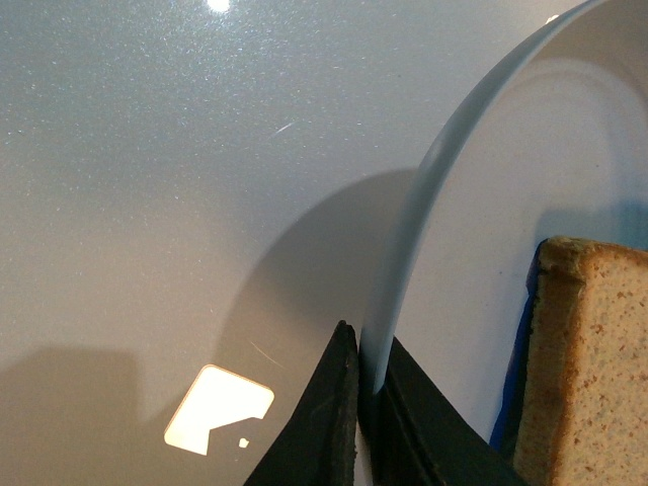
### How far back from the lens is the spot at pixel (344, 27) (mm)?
203 millimeters.

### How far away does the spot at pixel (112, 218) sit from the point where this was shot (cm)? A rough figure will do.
17 centimeters from the camera.

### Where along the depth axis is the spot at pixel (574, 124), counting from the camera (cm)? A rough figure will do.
Estimated at 14 centimeters.

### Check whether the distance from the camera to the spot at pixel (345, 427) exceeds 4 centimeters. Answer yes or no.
yes

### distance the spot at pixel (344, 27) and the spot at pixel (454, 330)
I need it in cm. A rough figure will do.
The distance is about 16 centimeters.

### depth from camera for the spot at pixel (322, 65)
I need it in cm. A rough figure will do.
I'd say 20 centimeters.

